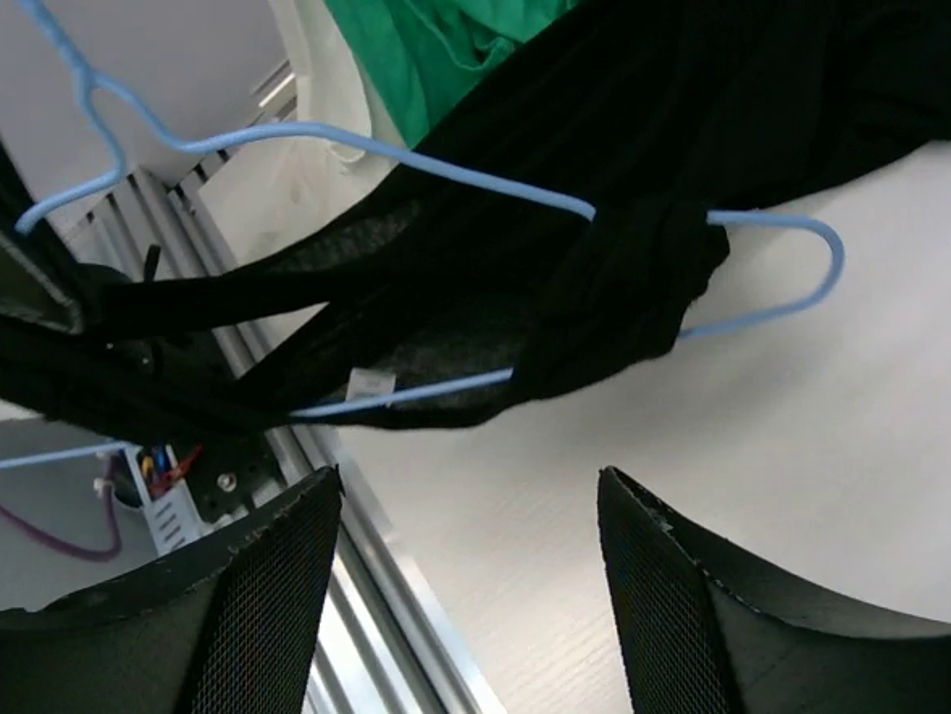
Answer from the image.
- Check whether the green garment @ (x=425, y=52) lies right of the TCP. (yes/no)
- No
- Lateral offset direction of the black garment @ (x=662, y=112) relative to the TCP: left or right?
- Right
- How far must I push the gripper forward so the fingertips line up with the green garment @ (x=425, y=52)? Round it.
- 29 centimeters
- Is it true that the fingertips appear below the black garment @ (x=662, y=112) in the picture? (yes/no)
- Yes
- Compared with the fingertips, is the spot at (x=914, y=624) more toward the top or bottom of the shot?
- Bottom
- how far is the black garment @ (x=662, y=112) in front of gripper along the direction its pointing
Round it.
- 24 centimeters
